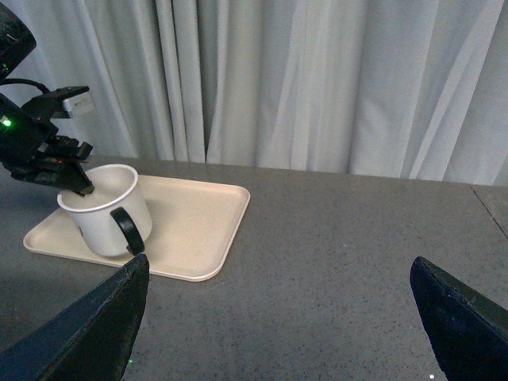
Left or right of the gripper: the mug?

left

